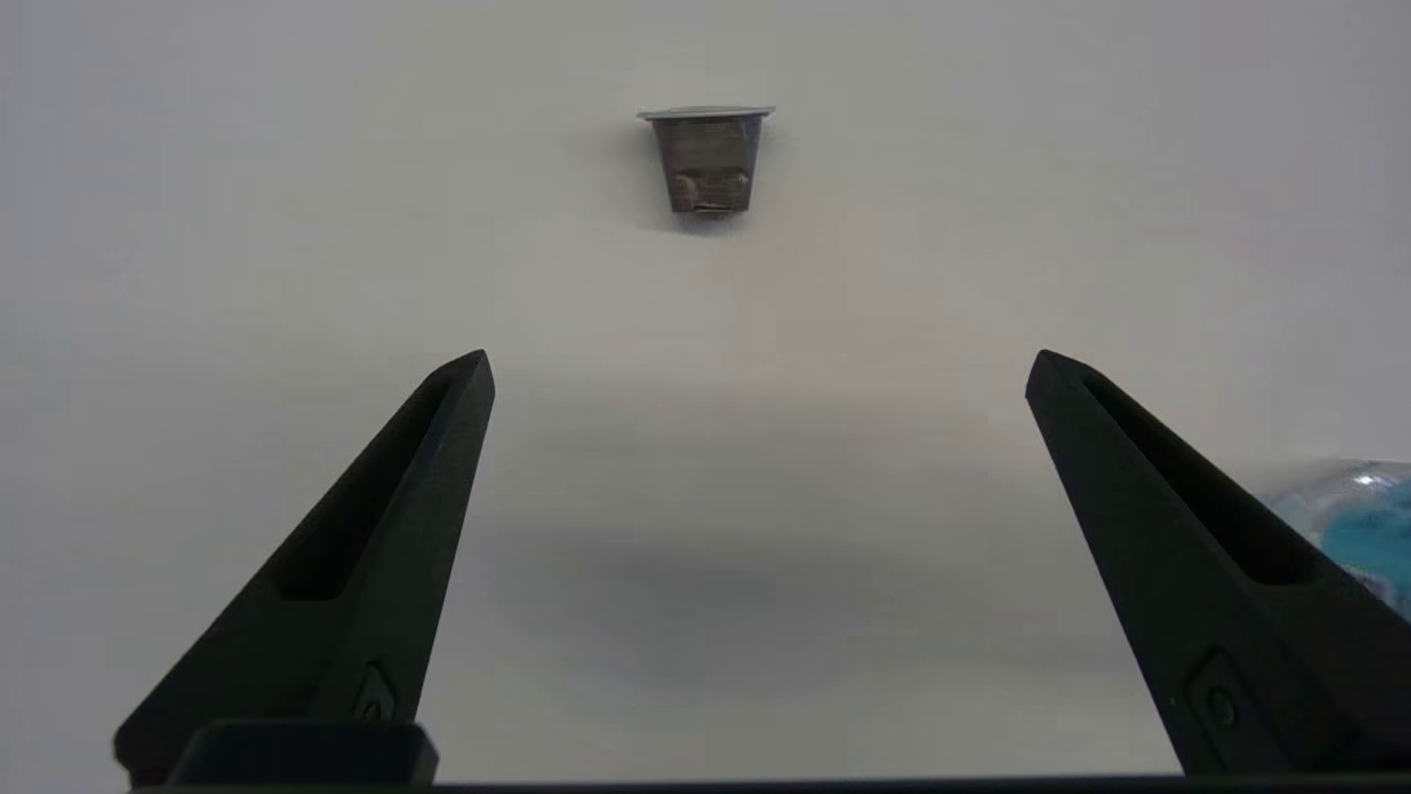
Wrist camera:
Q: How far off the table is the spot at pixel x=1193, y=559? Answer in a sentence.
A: Relative to the table, the height of the spot at pixel x=1193, y=559 is 13.2 cm.
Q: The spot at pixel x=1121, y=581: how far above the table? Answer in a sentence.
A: Relative to the table, the height of the spot at pixel x=1121, y=581 is 11.7 cm.
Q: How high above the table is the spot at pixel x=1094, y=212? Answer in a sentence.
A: Measured up from the table, the spot at pixel x=1094, y=212 is at 0.0 cm.
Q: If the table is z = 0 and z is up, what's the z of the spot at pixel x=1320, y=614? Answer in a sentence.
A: Relative to the table, the height of the spot at pixel x=1320, y=614 is 14.2 cm.
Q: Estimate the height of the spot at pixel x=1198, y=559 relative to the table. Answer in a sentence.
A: Relative to the table, the height of the spot at pixel x=1198, y=559 is 13.3 cm.
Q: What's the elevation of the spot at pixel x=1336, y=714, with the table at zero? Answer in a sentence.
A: The spot at pixel x=1336, y=714 is 15.1 cm above the table.
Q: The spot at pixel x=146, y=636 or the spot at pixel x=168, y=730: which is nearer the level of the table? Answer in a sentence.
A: The one that's lower is the spot at pixel x=146, y=636.
